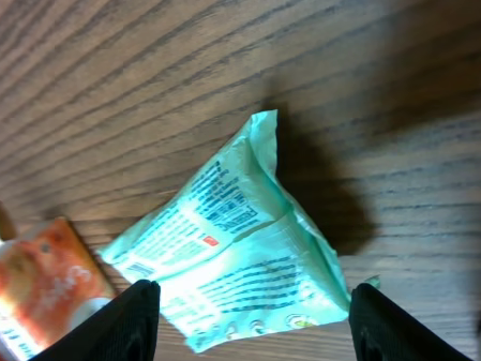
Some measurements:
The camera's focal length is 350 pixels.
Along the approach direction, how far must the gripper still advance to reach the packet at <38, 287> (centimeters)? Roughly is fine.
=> 6 centimeters
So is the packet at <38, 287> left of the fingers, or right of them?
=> left
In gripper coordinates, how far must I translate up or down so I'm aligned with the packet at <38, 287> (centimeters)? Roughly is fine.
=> down 6 centimeters
